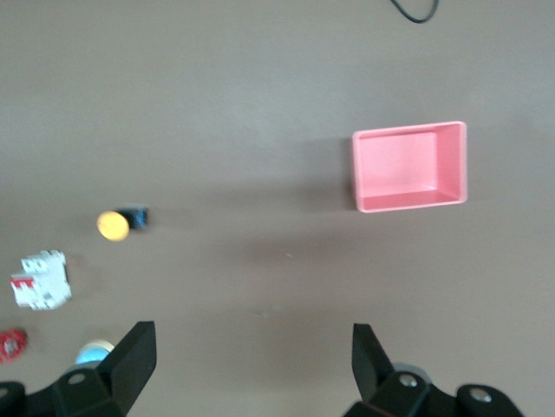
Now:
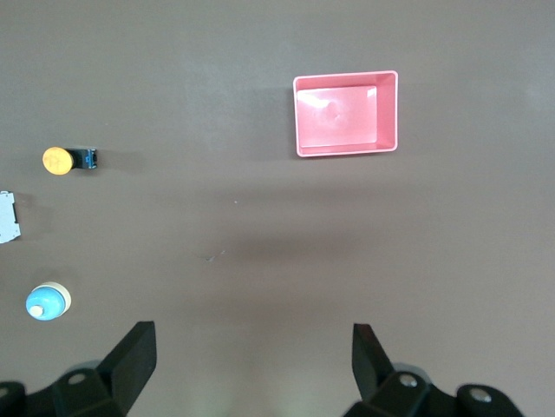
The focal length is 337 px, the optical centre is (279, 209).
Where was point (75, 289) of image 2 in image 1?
hidden
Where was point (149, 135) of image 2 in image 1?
[200, 191]
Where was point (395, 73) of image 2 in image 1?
[461, 124]
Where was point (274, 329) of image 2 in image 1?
[330, 386]
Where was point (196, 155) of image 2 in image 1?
[248, 210]
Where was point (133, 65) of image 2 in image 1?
[183, 122]
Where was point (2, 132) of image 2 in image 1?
[54, 193]
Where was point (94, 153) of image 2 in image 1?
[145, 211]
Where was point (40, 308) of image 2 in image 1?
hidden
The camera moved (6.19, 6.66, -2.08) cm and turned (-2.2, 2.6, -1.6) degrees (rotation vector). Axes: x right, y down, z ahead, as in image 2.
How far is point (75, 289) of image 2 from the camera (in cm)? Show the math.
Same point in image 1: hidden, so can't triangulate
Estimated depth ≈ 58.8 cm
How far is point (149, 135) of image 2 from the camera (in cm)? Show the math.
Same point in image 1: (200, 191)
Lens distortion: small
Without the rotation = (200, 191) rotated by (2.2, -2.6, 1.6) degrees = (184, 175)
Disparity in y = 175 − 135 = 40 px
Pixels from centre = 175 − 209 = -34 px
Depth = (focal length × move down − pixels from centre × move ahead) ÷ disparity = (337 × 6.66 − (-34) × (-2.08)) ÷ 40 = (2244.42 − 70.72) ÷ 40 = 2173.7 ÷ 40 = 54.3 cm
